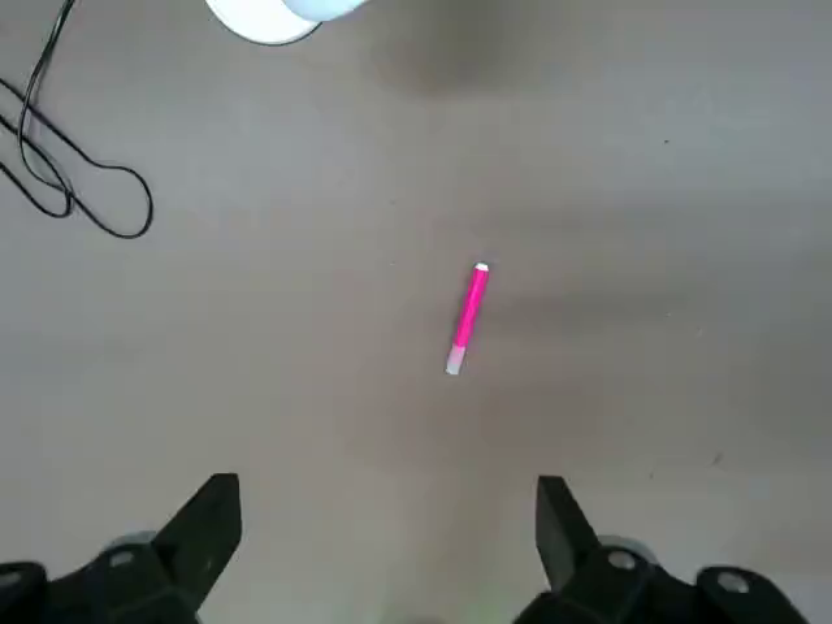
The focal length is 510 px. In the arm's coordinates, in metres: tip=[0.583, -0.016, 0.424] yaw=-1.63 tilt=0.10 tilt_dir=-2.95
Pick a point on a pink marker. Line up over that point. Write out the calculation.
Pink marker: pixel (481, 272)
Going straight down, the gripper lands at: (407, 279)
Offset right in the image ≈ 0.082 m
Offset up in the image ≈ 0.010 m
Image right, in the arm's axes = (cos(yaw), sin(yaw)) = (cos(-1.63), sin(-1.63)) = (-0.059, -0.998)
Image up, in the arm's axes = (-sin(yaw), cos(yaw)) = (0.998, -0.059)
Move = offset right · image right + offset up · image up = 0.082 · (-0.059, -0.998) + 0.010 · (0.998, -0.059) = (0.005, -0.082) m
New position = tip + move = (0.583, -0.016) + (0.005, -0.082) = (0.588, -0.098) m
Length of the move = √(0.005² + (-0.082)²) = 0.082 m
Lined up before the move (within 0.02 m)? 0.082 ≥ 0.02, so no
